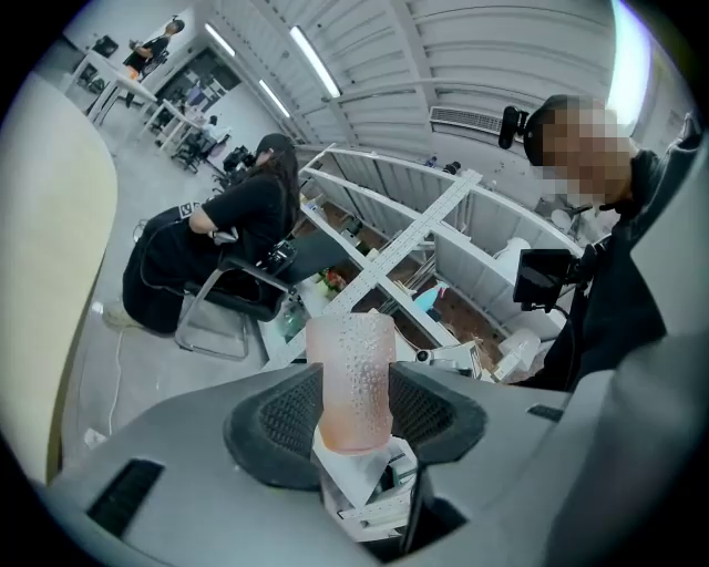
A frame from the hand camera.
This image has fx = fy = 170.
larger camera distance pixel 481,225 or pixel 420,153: pixel 420,153
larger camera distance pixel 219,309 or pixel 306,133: pixel 306,133
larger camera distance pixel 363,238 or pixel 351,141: pixel 351,141
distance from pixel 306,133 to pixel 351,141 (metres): 2.29
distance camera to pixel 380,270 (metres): 0.92
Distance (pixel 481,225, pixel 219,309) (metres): 2.13
